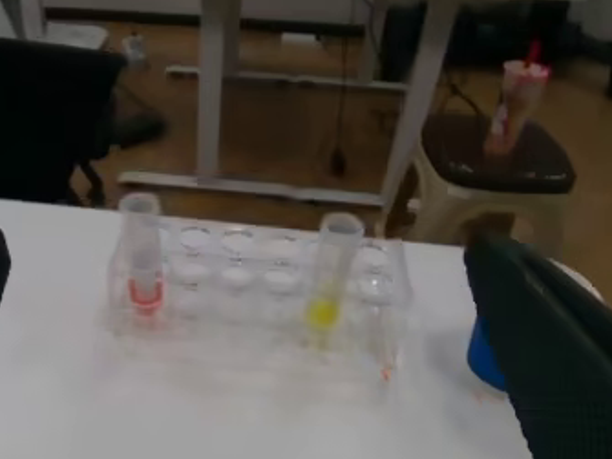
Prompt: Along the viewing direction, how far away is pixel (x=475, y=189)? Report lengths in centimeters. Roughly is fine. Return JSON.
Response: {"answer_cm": 132}

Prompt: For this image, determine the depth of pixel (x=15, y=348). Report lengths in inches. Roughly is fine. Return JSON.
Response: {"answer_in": 18}

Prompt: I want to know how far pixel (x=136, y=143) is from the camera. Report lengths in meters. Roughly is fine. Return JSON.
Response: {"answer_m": 2.16}

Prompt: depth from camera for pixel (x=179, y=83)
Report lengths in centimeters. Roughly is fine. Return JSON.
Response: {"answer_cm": 264}

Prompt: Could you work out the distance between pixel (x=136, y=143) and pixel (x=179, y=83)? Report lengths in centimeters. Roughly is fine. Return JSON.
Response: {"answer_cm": 59}

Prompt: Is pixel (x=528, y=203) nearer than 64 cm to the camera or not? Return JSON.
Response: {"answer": false}

